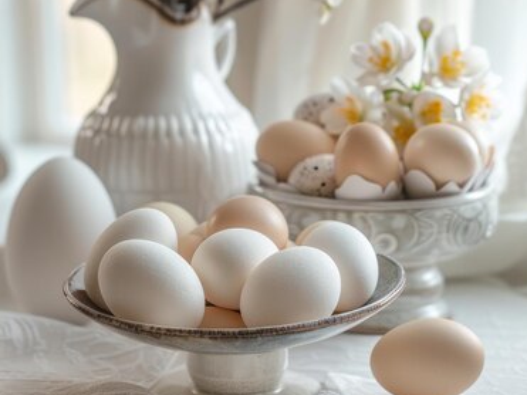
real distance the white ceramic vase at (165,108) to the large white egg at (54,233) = 13.1 cm
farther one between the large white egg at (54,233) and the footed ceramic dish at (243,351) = the large white egg
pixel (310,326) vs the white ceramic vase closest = pixel (310,326)
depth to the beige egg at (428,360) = 95.0 cm
